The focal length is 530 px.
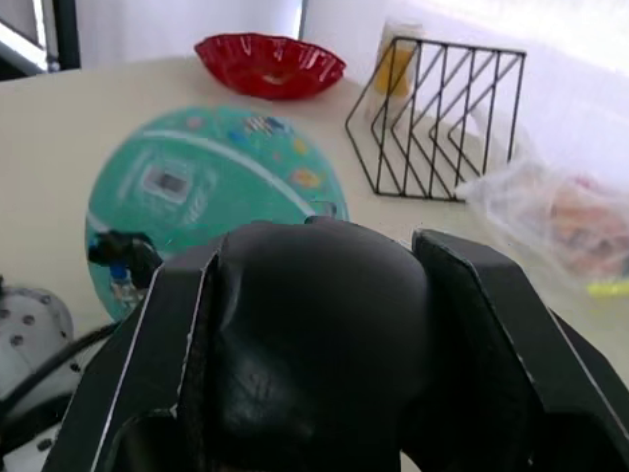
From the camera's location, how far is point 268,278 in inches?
2.76

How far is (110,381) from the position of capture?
0.059 meters

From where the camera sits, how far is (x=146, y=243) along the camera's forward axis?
261 mm

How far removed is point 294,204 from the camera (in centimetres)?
28.7

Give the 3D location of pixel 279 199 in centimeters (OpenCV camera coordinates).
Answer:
(-1.9, -2.0, 28.3)

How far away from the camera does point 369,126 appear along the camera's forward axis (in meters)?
0.765

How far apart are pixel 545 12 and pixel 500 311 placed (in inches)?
33.24

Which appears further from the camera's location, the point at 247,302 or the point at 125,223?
the point at 125,223

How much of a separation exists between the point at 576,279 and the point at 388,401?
0.506 metres

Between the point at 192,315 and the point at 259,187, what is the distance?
21.9 cm

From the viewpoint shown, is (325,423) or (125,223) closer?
(325,423)

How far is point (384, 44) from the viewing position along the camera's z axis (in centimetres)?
73.1

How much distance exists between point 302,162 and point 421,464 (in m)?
0.242

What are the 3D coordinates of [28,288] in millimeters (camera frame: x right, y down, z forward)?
(-156, 29, 275)

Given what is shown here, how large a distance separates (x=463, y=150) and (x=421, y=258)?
69.1 cm

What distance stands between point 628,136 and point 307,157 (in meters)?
0.627

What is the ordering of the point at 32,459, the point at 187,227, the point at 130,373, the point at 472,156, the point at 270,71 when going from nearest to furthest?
1. the point at 130,373
2. the point at 32,459
3. the point at 187,227
4. the point at 472,156
5. the point at 270,71

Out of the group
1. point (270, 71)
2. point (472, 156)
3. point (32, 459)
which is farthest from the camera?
point (270, 71)

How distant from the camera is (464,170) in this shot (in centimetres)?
68.7

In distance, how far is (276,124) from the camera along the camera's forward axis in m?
0.314

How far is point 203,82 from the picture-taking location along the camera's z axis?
2.714 feet

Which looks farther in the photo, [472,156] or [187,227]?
[472,156]

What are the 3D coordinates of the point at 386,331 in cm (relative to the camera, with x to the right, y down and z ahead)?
(0.9, 1.2, 6.9)
